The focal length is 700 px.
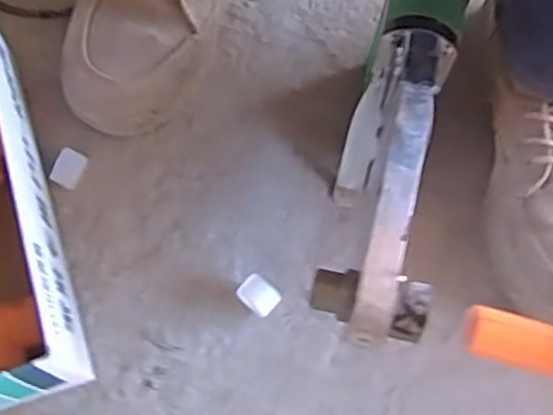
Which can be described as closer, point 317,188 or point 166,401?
point 166,401

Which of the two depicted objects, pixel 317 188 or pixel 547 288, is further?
pixel 317 188

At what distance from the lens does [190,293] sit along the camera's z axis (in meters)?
0.511

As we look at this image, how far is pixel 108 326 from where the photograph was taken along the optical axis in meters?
0.497

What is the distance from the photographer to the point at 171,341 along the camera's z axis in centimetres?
49.6

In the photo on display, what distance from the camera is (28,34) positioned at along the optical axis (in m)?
0.591

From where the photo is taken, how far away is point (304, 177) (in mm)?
548

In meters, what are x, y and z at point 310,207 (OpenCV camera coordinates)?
(0.026, 0.002, 0.538)

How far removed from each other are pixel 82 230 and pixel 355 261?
207mm

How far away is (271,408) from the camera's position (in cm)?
48.2

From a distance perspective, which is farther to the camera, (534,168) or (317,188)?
(317,188)

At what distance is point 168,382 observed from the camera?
0.485 metres

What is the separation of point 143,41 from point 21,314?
214 mm

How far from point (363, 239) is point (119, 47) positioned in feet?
0.746

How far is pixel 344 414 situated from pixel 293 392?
39 mm

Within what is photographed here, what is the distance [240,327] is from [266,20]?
26.4cm

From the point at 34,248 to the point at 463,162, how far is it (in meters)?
0.336

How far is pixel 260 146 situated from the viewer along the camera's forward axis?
1.829ft

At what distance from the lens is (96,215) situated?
0.534 metres

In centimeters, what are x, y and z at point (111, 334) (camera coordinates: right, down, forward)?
(-12.0, 9.2, 49.5)

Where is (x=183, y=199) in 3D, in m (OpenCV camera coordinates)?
(-0.071, -0.005, 0.535)
